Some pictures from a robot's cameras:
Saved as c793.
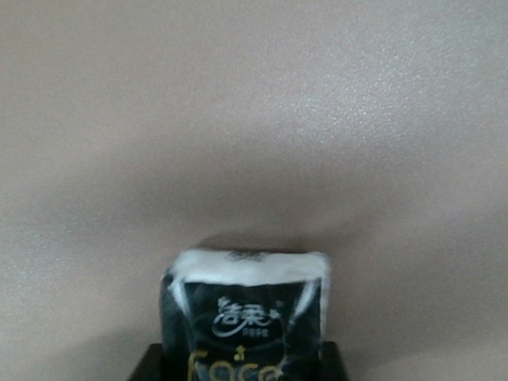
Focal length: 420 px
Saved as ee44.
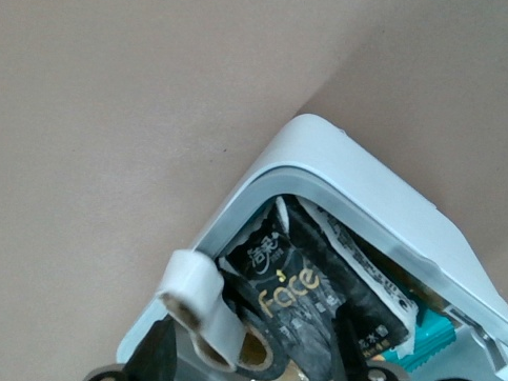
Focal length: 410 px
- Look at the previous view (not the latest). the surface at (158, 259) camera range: 6.4 inches
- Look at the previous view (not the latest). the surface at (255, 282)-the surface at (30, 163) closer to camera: The surface at (255, 282)
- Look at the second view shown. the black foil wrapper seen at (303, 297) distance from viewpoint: 6.5 inches
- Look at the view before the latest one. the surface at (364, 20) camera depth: 5.7 inches
